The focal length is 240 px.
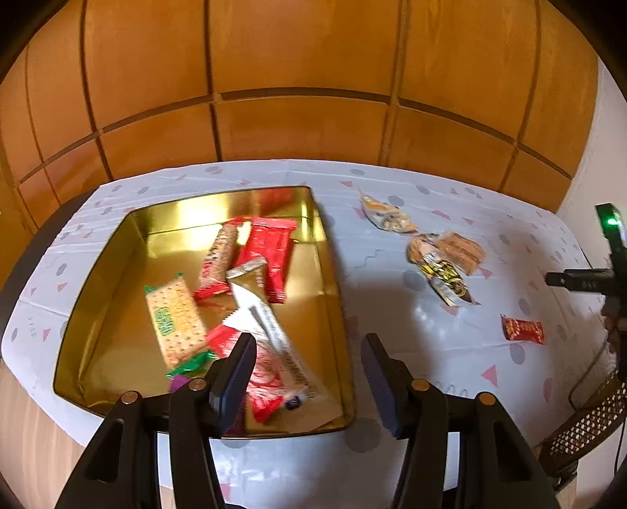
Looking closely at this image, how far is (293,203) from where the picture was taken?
12.26 inches

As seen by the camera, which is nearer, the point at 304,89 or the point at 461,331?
the point at 461,331

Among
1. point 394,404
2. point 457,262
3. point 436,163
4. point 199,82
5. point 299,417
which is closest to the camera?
point 394,404

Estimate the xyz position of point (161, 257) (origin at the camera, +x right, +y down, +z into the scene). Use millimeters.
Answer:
(-199, -21, 282)

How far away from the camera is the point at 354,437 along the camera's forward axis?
156 mm

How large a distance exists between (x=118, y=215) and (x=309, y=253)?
0.401 meters

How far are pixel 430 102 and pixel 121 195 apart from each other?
727 mm

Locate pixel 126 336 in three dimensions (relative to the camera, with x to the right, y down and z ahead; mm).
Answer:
(-199, 70, 202)

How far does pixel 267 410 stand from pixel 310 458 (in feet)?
0.174

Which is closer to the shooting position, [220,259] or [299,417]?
[299,417]

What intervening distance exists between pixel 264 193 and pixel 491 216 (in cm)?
46.1

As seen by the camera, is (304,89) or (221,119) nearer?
(304,89)

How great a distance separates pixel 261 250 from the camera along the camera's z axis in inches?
10.45

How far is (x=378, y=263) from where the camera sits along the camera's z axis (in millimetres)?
283

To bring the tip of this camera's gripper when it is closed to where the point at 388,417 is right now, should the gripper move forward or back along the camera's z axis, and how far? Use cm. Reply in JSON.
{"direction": "back", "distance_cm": 6.1}

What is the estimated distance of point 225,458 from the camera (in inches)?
5.51

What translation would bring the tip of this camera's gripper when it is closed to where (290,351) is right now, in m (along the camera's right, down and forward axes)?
(-0.014, 0.028, 0.056)

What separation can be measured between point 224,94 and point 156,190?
252 mm

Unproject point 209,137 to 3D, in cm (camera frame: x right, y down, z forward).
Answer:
(-22.6, -31.1, 45.6)

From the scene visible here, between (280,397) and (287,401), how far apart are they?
0.014m

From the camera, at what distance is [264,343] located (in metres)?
0.187

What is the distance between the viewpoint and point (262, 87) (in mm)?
377

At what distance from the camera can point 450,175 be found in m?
0.506

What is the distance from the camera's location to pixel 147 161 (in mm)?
481

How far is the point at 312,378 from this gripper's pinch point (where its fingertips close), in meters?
0.066

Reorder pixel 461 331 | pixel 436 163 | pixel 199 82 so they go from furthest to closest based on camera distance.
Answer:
pixel 436 163 → pixel 199 82 → pixel 461 331

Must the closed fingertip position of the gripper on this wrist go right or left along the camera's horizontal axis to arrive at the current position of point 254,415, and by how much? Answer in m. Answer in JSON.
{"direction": "left", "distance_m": 0.039}
